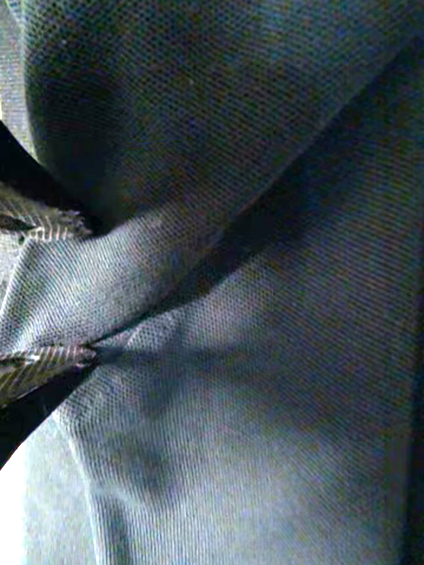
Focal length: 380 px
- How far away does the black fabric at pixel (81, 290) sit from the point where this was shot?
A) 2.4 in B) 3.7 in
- B
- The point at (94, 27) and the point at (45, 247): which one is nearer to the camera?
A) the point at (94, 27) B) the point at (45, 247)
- A
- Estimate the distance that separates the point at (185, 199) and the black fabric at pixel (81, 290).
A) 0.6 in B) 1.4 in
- B
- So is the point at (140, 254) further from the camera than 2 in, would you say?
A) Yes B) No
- A
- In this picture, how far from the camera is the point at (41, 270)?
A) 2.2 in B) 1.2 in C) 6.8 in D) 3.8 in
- D
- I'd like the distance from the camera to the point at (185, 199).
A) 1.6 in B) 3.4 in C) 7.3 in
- B
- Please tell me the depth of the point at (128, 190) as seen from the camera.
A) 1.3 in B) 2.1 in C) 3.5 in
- C
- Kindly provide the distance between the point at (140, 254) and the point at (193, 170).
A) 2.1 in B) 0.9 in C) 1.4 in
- B
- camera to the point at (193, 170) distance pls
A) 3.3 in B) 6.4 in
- A
